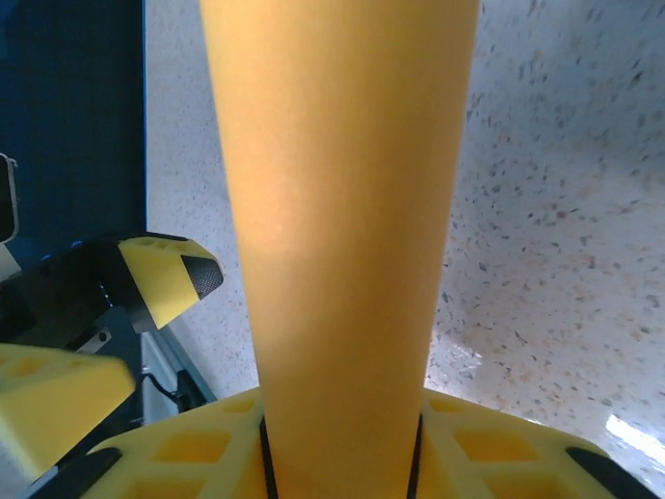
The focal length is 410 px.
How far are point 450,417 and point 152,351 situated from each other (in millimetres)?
687

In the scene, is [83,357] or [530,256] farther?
[530,256]

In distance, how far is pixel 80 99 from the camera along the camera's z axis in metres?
0.55

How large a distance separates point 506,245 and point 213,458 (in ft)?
0.48

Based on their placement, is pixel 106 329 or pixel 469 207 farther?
pixel 106 329

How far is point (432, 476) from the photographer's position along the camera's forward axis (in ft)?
0.21

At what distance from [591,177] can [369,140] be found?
13.5cm

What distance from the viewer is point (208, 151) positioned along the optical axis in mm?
409

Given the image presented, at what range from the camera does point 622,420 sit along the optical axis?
14.7cm

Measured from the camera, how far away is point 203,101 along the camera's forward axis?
406 mm

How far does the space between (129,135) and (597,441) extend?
0.65m

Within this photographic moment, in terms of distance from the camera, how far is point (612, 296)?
0.14 meters

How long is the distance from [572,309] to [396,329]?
12.8 centimetres

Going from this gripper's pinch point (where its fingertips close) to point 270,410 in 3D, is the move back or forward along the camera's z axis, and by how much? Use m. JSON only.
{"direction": "back", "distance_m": 0.024}

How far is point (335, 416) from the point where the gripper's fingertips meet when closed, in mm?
31

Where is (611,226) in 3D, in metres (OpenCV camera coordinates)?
(0.098, -0.010, 0.143)

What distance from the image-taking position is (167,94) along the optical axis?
1.585 feet

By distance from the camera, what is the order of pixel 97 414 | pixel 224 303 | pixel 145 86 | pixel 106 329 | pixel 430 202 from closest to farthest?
pixel 430 202
pixel 97 414
pixel 106 329
pixel 224 303
pixel 145 86

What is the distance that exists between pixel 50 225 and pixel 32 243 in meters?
0.04

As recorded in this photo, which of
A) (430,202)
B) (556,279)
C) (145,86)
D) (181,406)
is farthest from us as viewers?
(145,86)

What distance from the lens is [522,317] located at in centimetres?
17.2

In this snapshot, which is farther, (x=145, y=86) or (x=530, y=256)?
(x=145, y=86)

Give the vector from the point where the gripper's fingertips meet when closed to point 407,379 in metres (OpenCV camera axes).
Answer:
(0.010, -0.015, -0.028)

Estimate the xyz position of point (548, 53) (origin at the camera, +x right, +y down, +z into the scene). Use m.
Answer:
(0.081, -0.076, 0.152)

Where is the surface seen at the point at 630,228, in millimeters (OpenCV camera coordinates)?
(102, -9, 138)

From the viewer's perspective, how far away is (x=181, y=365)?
21.91 inches

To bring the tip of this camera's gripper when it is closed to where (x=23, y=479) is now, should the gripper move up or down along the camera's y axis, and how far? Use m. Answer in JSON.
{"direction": "down", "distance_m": 0.038}
